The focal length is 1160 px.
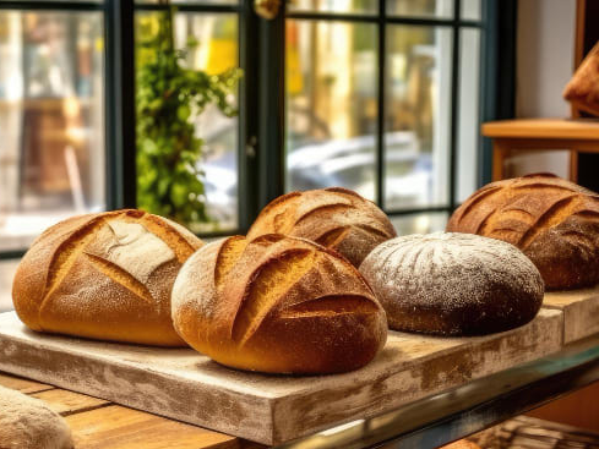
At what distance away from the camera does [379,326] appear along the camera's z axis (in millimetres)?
1279

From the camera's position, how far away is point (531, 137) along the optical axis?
2.80 meters

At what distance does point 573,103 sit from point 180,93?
38.1 inches

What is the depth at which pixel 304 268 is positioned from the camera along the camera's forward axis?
128cm

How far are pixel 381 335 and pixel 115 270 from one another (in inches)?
13.1

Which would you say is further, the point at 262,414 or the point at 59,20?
the point at 59,20

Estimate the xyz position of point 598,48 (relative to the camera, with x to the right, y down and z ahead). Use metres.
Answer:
(0.71, -0.42, 2.84)

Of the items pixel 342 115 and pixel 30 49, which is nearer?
pixel 30 49

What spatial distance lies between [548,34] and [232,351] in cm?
272

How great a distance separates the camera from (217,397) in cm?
119

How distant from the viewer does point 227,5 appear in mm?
3008

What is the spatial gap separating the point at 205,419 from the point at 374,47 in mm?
2341

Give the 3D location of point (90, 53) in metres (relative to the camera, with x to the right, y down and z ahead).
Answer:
(-0.50, -0.41, 2.76)

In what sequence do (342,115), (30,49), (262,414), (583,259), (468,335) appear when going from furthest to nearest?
(342,115) → (30,49) → (583,259) → (468,335) → (262,414)

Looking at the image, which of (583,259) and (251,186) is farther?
(251,186)

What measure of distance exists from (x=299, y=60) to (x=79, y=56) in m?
0.68

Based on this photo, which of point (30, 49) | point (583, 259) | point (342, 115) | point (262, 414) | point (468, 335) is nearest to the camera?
point (262, 414)

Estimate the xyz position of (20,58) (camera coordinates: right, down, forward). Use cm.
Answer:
(-64, -38, 265)

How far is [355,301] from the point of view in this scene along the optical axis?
1265mm

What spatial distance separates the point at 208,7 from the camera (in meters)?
2.96

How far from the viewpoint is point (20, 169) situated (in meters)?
2.68

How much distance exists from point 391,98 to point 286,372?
2331 mm

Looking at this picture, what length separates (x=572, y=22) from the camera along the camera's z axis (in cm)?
362
